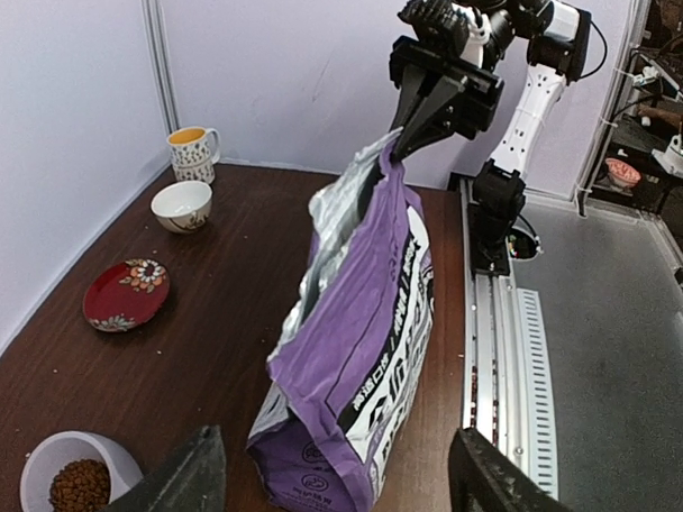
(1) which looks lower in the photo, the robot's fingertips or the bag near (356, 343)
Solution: the robot's fingertips
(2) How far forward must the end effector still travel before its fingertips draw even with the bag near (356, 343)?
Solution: roughly 8.5 centimeters
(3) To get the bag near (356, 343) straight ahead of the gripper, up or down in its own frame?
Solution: down
